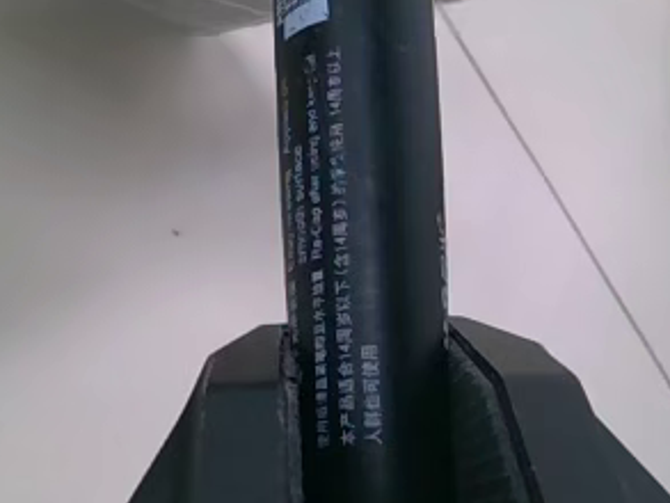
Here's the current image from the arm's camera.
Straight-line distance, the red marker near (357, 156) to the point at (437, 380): 2.4 cm.
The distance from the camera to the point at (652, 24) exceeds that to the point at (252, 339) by 28.9 cm.
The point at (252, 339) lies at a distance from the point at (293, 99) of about 2.6 cm.
